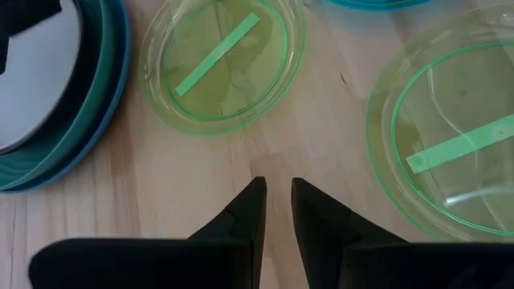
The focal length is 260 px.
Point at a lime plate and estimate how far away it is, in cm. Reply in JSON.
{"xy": [223, 45], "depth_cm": 23.3}
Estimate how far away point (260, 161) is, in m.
0.201
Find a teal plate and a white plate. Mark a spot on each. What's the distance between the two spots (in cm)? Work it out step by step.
Teal plate: pixel (26, 164), depth ~ 24.4 cm
White plate: pixel (45, 46), depth ~ 28.7 cm
Offset in the image plane ~ 12.9 cm
Depth offset = 28.7 - 24.4 = 4.3 cm
Straight-line distance = sqrt(offset in the image plane**2 + depth offset**2) = sqrt(12.9**2 + 4.3**2) = 13.6 cm
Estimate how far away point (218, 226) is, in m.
0.064
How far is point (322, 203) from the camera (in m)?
0.080
